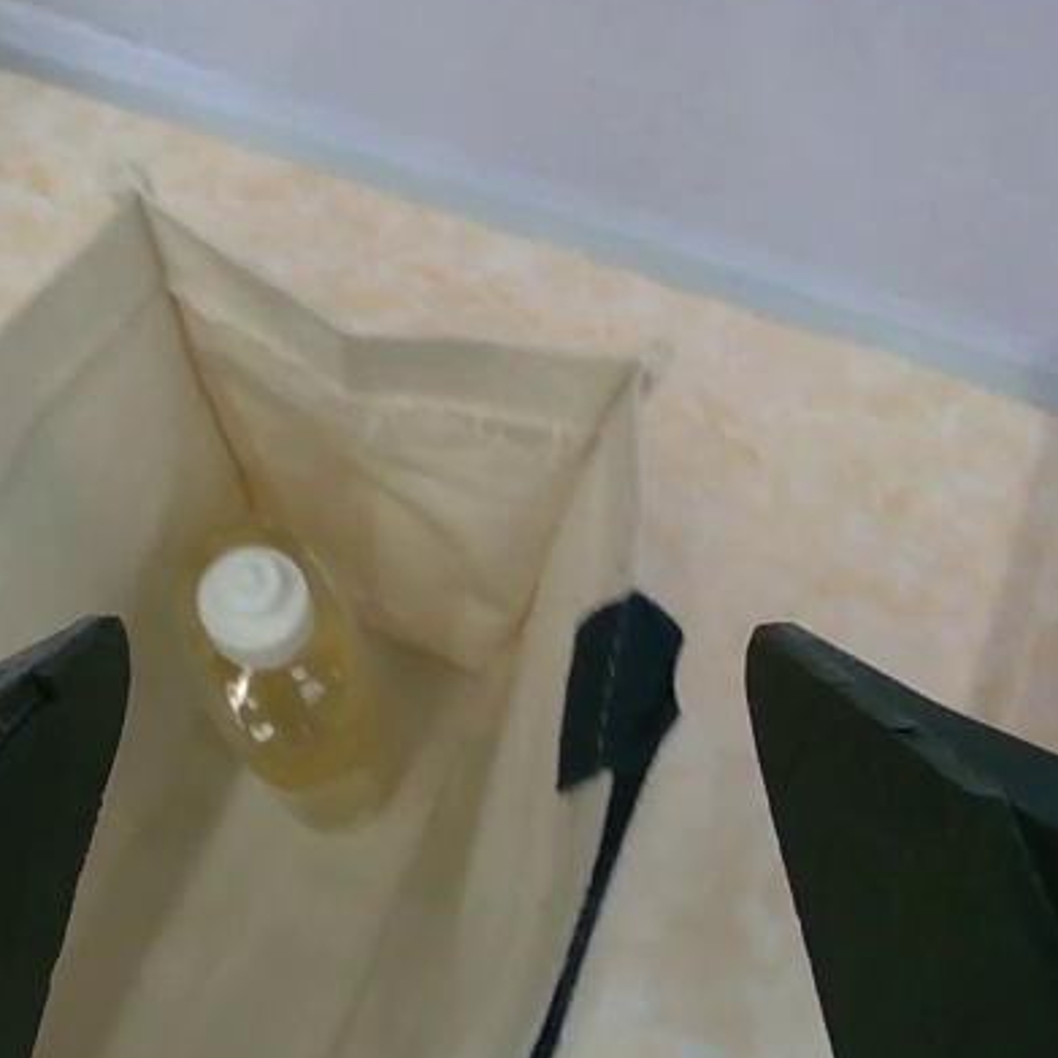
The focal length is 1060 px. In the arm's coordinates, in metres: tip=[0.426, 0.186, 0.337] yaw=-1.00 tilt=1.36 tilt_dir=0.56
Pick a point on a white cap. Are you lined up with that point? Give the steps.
White cap: pixel (253, 596)
Spot straight below the gripper: (415, 908)
Error right in the image ≈ -0.046 m
Error up in the image ≈ 0.056 m
Image right, in the arm's axes = (cos(yaw), sin(yaw)) = (cos(-1.00), sin(-1.00)) = (0.540, -0.841)
Image up, in the arm's axes = (-sin(yaw), cos(yaw)) = (0.841, 0.540)
Move = error right * image right + error up * image up = -0.046 * (0.540, -0.841) + 0.056 * (0.841, 0.540) = (0.022, 0.069) m
Goal = tip + move = (0.426, 0.186) + (0.022, 0.069) = (0.448, 0.255) m
Distance to move = sqrt(0.022^2 + 0.069^2) = 0.072 m
Lined up (within 0.02 m)? 0.072 >= 0.02, so no
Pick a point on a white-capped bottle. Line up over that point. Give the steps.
White-capped bottle: pixel (288, 696)
Spot straight below the gripper: (415, 908)
Error right in the image ≈ -0.039 m
Error up in the image ≈ 0.041 m
Image right, in the arm's axes = (cos(yaw), sin(yaw)) = (cos(-1.00), sin(-1.00)) = (0.540, -0.841)
Image up, in the arm's axes = (-sin(yaw), cos(yaw)) = (0.841, 0.540)
Move = error right * image right + error up * image up = -0.039 * (0.540, -0.841) + 0.041 * (0.841, 0.540) = (0.013, 0.055) m
Goal = tip + move = (0.426, 0.186) + (0.013, 0.055) = (0.439, 0.241) m
Distance to move = sqrt(0.013^2 + 0.055^2) = 0.057 m
Lined up to begin with (within 0.02 m)? 0.057 >= 0.02, so no
